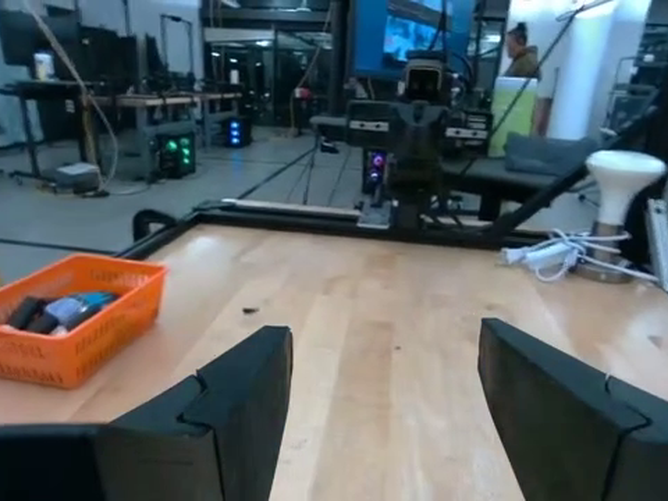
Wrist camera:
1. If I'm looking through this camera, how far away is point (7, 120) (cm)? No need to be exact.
419 centimetres
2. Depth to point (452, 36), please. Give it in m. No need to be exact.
1.58 metres
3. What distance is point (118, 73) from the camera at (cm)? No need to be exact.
397 centimetres
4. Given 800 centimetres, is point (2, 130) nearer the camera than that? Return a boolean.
true
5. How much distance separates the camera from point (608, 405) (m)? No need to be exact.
0.06 metres
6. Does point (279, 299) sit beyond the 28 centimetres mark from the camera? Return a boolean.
true
